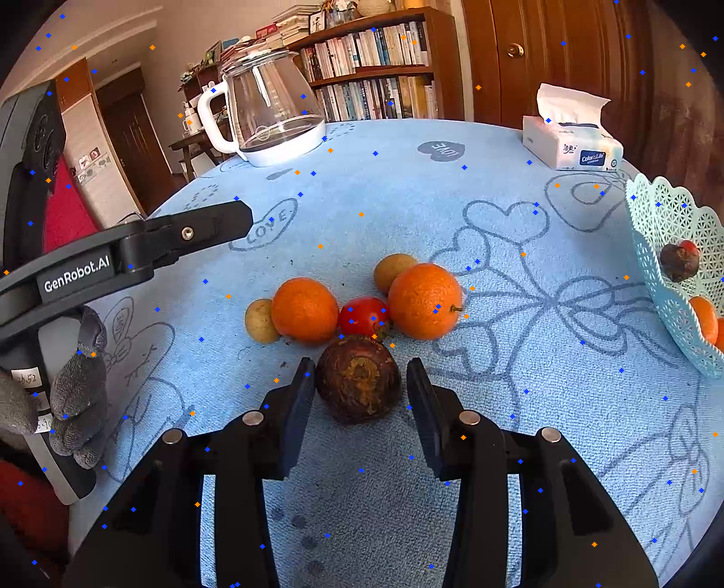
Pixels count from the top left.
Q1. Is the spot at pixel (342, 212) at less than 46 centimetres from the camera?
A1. yes

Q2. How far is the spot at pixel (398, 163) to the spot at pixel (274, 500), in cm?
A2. 32.3

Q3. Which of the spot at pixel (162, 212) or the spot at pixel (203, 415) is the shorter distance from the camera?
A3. spot at pixel (203, 415)

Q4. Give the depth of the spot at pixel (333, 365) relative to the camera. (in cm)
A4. 11.4

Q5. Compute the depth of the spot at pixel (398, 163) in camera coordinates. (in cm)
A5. 29.1

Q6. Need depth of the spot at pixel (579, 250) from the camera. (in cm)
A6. 16.1

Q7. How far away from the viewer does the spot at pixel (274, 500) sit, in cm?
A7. 10.1

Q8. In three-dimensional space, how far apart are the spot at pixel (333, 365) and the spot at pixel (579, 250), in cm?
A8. 19.5

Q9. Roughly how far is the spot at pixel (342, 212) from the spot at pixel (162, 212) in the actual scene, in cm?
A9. 32.2

